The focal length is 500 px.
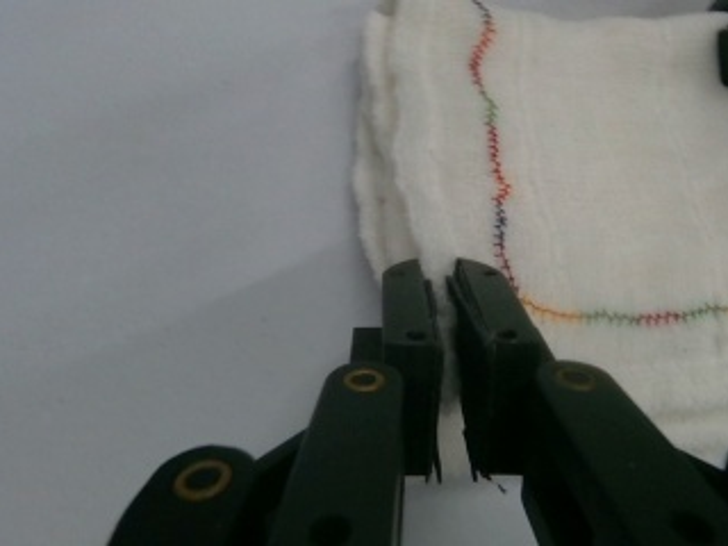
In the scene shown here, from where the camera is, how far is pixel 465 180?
0.398 feet

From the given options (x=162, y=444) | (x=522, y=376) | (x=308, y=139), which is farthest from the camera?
(x=308, y=139)

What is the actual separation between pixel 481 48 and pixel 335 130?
5.0cm

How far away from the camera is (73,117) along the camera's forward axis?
0.134 m

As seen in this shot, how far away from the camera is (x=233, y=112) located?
14.3cm

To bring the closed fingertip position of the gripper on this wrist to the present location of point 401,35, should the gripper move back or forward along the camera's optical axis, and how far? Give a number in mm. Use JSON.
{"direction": "forward", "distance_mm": 24}

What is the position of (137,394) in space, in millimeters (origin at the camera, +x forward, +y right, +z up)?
(110, -49, -27)

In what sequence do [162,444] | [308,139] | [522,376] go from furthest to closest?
[308,139] → [162,444] → [522,376]

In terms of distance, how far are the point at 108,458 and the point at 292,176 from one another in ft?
0.264

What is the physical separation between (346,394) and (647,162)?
0.408 ft

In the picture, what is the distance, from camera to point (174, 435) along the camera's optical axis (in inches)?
4.24

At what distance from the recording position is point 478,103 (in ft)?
0.448

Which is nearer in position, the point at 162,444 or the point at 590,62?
the point at 162,444

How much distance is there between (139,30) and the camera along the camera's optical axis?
0.148 metres

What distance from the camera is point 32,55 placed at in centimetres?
13.9

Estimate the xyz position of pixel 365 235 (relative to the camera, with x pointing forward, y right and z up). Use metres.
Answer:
(0.128, 0.000, 0.010)

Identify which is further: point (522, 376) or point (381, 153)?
point (381, 153)

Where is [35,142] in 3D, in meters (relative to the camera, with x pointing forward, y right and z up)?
(0.129, -0.083, 0.033)

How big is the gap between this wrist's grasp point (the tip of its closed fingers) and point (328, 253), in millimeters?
32

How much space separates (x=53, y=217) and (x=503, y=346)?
0.363 feet

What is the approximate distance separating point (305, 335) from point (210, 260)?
30 mm

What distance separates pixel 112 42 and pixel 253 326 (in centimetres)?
9.5

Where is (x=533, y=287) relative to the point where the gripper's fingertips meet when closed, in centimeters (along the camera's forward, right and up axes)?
(0.0, 2.4, 0.4)

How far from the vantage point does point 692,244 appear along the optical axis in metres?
0.129

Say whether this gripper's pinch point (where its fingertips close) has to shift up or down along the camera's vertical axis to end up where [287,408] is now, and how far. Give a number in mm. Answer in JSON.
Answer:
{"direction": "down", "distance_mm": 23}

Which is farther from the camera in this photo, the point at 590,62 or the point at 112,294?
the point at 590,62

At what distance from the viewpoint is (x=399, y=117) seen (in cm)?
12.4
